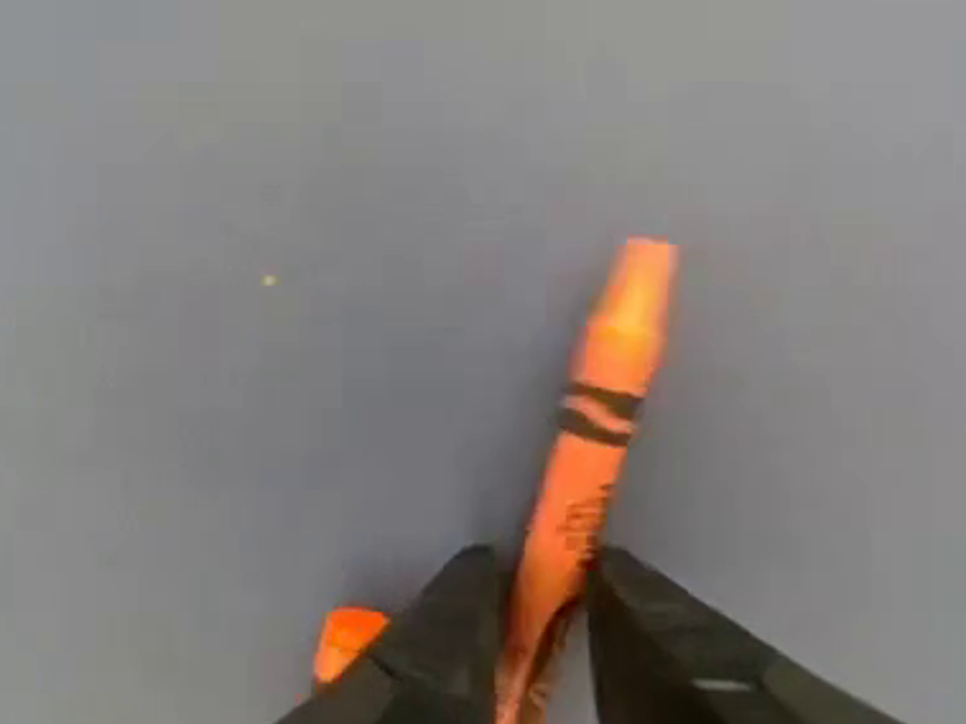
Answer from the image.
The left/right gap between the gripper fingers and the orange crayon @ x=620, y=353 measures 0.8 cm right.
